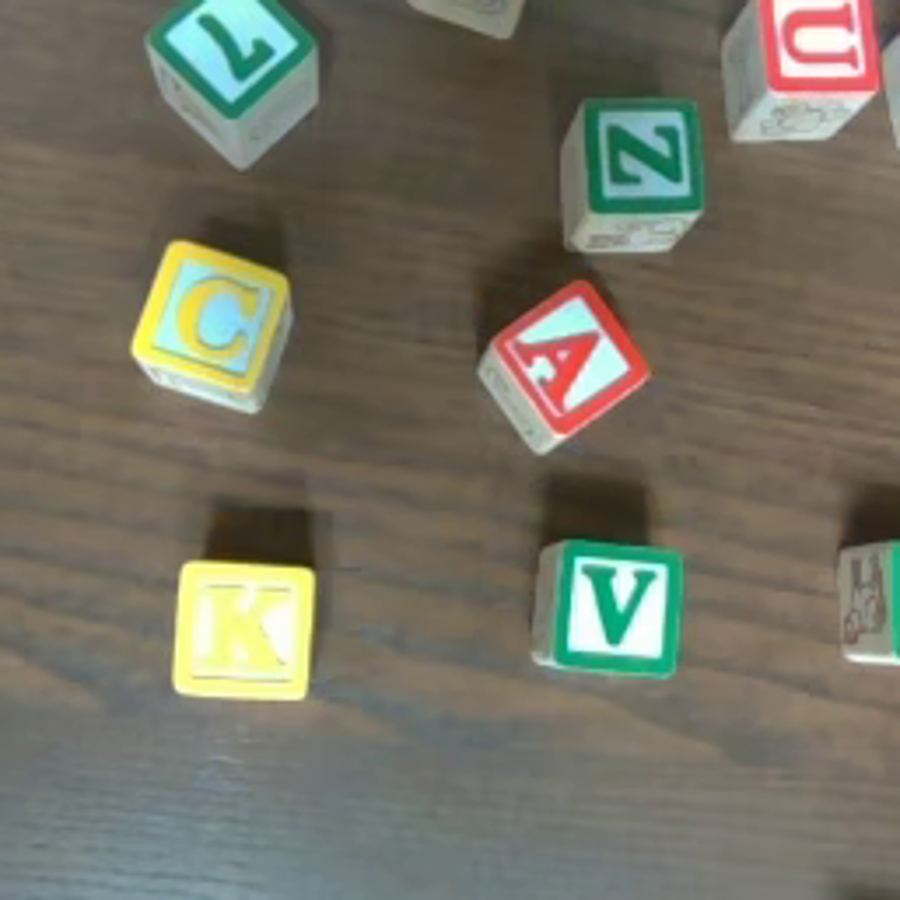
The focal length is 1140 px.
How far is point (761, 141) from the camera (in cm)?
31.6
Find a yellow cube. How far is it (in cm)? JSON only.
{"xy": [218, 302], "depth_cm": 26.4}
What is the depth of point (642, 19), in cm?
31.5
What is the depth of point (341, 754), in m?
0.29
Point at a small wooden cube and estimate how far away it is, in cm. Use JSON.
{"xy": [229, 47], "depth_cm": 26.9}
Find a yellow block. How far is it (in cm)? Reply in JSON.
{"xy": [243, 600], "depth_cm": 25.8}
